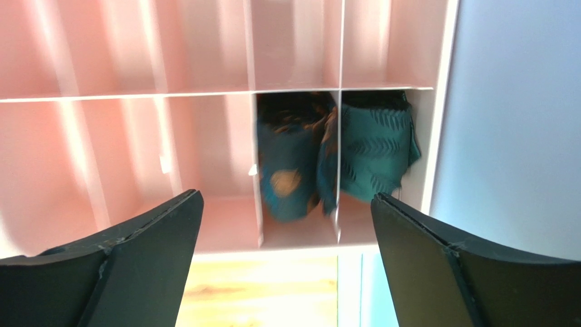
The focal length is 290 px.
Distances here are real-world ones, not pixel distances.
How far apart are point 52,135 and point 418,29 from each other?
30.6 cm

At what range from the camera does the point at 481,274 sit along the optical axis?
6.4 centimetres

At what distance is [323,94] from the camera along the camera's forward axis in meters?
0.234

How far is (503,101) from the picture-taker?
153 mm

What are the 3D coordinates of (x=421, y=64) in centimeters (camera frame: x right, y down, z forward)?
(9.4, -6.8, 20.3)

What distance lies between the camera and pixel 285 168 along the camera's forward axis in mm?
214

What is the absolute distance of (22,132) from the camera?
220mm

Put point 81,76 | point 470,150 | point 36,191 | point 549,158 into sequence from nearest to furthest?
point 549,158 → point 470,150 → point 81,76 → point 36,191

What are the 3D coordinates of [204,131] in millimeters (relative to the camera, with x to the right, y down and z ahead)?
(-76, -28, 270)

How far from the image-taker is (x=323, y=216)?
0.247 metres

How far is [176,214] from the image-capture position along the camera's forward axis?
11.6 cm

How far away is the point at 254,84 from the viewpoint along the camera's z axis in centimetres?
25.7

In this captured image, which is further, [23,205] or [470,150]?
[23,205]

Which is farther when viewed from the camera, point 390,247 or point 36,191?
point 36,191

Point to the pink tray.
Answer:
[136, 136]

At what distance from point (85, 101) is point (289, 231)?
180mm

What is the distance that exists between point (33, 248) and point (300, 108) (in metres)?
0.227

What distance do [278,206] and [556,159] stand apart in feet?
0.541
